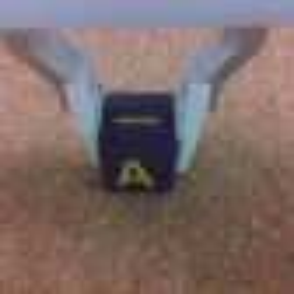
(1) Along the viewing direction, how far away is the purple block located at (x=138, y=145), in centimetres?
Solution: 16.1 cm.
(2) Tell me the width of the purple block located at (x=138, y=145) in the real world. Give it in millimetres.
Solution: 34 mm.
